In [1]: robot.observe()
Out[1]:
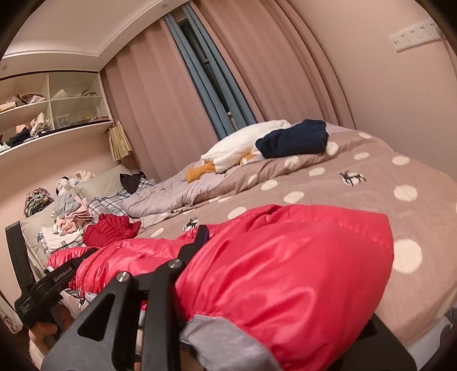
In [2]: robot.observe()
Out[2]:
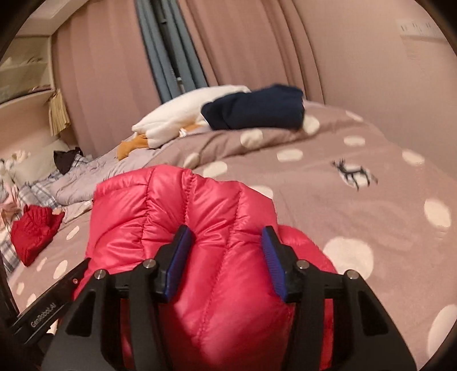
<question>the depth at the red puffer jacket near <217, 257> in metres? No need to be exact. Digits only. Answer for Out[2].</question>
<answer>0.1</answer>
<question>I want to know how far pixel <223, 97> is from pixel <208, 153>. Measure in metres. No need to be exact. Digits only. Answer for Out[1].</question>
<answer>0.8</answer>
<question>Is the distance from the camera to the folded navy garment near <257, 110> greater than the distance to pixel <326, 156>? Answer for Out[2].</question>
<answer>yes</answer>
